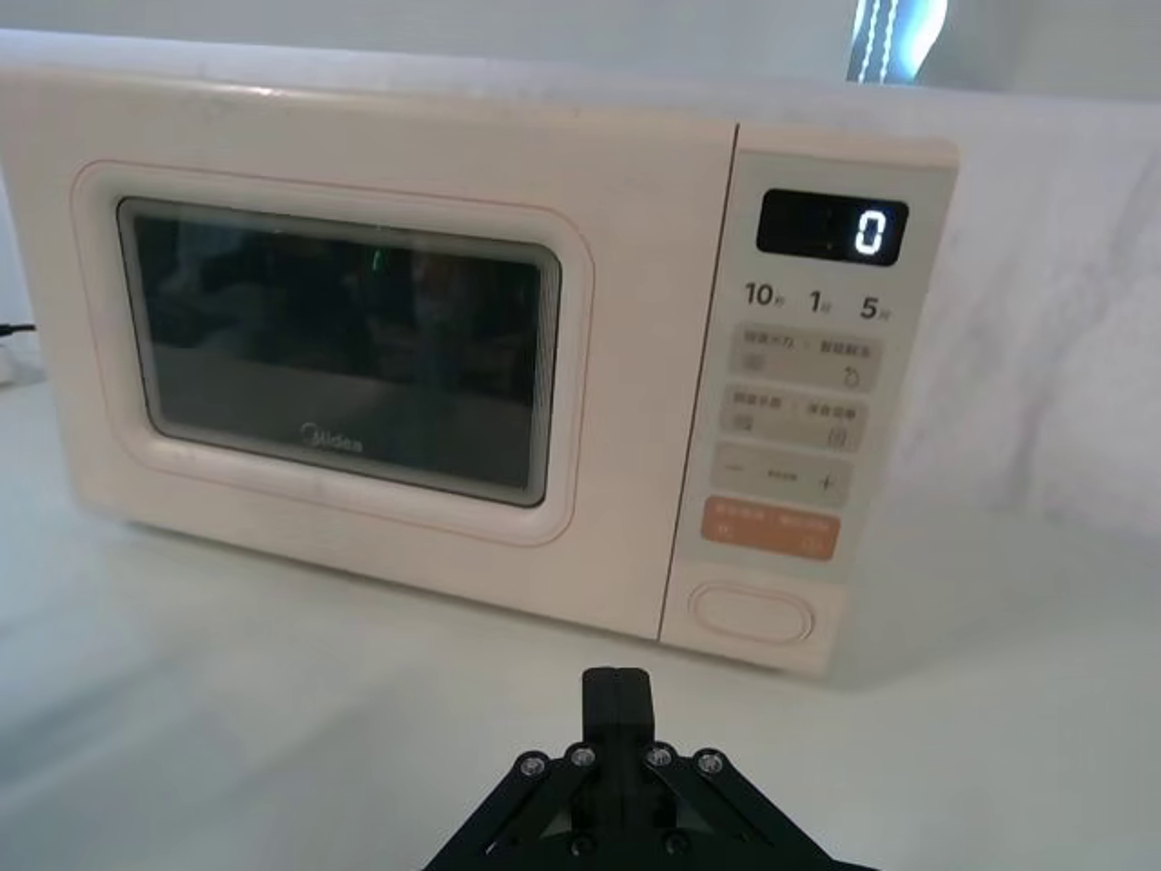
Relative to the camera, the orange key sits at a depth of 31.4 centimetres.
Straight-line distance, the orange key at pixel [771, 530] to the button at pixel [753, 612]: 4.3 centimetres.
The overall length of the orange key works out to 5.7 centimetres.
